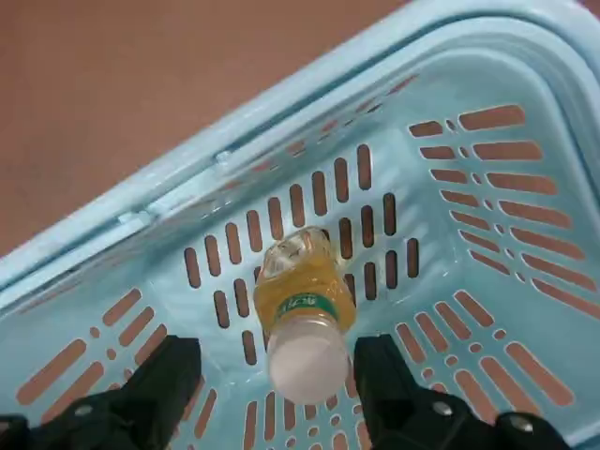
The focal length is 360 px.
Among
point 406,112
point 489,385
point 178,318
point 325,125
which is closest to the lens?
point 325,125

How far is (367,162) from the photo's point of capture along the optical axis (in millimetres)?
307

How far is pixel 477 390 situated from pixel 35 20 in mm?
415

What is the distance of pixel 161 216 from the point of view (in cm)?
14.7

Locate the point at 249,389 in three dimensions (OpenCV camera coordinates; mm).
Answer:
(-51, 154, 347)

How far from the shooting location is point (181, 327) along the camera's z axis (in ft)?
1.093

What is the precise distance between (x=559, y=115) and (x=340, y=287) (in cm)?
14.4

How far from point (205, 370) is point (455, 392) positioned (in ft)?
0.711

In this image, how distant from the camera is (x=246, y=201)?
0.312 metres

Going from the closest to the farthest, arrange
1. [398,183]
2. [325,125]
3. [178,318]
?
1. [325,125]
2. [398,183]
3. [178,318]

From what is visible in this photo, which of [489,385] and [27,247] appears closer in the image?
[27,247]

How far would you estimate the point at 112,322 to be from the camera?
26.3 centimetres

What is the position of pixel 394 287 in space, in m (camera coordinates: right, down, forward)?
(0.085, 0.054, 0.336)

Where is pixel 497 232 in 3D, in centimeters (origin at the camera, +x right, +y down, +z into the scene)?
(13.1, 0.2, 24.2)

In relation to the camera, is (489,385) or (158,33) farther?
(158,33)

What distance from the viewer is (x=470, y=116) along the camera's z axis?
0.195 m

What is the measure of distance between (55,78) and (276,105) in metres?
0.260

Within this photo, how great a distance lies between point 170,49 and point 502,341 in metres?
0.329

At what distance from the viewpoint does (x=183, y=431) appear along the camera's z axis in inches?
10.93

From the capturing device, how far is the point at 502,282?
27.1 cm

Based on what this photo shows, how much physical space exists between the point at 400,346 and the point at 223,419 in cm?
16.7

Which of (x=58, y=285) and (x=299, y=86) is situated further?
(x=58, y=285)

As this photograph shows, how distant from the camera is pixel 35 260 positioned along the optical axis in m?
0.137
